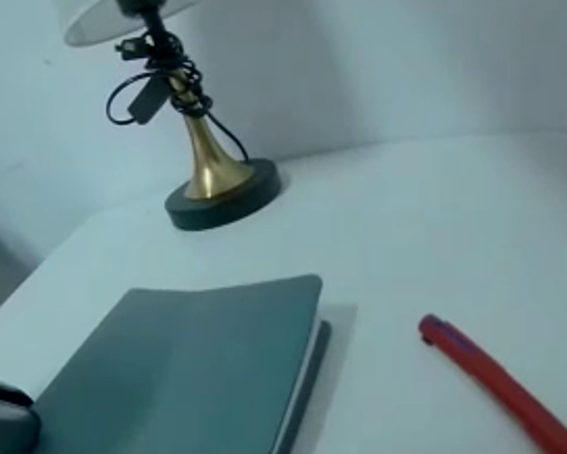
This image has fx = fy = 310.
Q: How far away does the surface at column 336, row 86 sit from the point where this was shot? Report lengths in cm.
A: It's about 38.7 centimetres away.
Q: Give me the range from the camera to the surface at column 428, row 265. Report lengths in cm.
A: The camera is 19.5 centimetres from the surface at column 428, row 265.
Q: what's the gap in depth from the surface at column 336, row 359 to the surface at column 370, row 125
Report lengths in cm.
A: I'd say 25.7 centimetres.
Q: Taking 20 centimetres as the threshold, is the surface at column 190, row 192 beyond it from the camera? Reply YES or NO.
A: YES
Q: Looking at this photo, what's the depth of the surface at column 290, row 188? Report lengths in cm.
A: Estimated at 34.8 centimetres.
